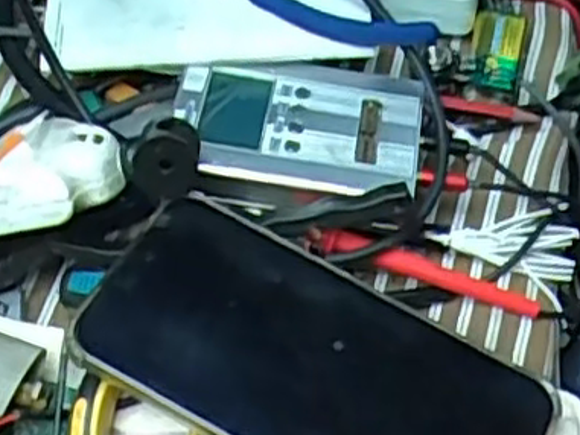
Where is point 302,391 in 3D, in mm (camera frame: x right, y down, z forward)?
(4, 60, 317)

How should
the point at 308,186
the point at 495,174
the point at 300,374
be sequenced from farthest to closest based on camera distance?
the point at 495,174, the point at 308,186, the point at 300,374

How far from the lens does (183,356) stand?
319 millimetres

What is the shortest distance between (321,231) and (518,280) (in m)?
0.092

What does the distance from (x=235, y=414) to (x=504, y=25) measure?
25.8 centimetres

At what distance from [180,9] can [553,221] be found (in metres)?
0.185

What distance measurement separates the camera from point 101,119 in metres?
0.407

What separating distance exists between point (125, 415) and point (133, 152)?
0.317ft

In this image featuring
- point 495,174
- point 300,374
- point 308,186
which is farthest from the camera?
point 495,174

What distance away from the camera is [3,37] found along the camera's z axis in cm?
41.6

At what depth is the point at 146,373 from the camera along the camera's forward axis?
0.315 meters

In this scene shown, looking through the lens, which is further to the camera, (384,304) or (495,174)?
(495,174)

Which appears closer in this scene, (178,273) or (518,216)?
(178,273)

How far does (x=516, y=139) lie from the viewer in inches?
17.09

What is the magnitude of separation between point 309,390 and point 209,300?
4.8cm

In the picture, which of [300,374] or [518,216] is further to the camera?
[518,216]

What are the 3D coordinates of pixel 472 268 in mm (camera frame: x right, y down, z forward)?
(79, 22, 398)

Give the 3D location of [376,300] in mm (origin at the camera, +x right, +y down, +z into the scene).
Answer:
(32, 31, 342)

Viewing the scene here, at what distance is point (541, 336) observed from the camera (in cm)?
38.7

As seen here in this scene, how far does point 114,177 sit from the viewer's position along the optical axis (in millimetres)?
341

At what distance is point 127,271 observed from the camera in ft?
1.081

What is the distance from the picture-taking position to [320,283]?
0.339 metres
